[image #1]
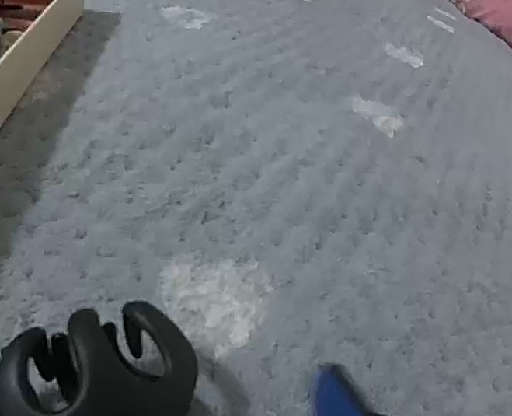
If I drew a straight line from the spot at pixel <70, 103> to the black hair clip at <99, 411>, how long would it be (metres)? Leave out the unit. 0.162
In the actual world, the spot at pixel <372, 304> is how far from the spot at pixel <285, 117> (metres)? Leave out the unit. 0.114
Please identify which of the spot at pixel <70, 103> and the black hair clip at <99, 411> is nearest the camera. black hair clip at <99, 411>
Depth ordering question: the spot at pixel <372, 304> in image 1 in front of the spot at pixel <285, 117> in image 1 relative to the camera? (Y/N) Y
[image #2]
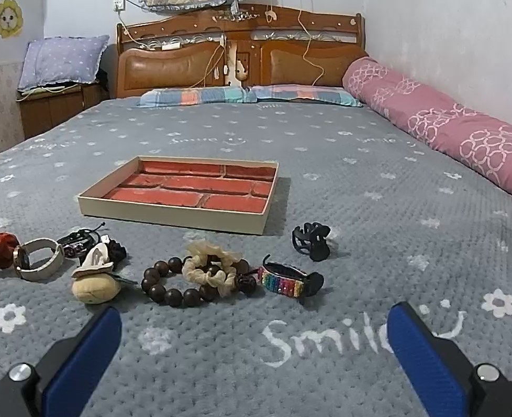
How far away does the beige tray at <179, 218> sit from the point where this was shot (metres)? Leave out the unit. 0.481
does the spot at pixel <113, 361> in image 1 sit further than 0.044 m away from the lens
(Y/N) Y
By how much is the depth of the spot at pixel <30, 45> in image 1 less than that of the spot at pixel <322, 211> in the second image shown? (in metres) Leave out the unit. 0.341
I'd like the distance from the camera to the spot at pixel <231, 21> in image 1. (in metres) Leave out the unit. 0.327
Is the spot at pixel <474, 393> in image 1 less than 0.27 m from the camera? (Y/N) Y
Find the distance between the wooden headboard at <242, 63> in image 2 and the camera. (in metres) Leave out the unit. 2.017
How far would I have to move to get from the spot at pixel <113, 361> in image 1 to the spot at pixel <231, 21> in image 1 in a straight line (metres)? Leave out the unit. 0.287
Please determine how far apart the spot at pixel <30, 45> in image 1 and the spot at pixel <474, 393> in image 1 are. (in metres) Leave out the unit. 0.234
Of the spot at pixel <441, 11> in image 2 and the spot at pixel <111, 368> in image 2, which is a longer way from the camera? spot at pixel <441, 11> in image 2
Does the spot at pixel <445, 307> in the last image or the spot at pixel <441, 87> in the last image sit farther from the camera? spot at pixel <441, 87> in the last image
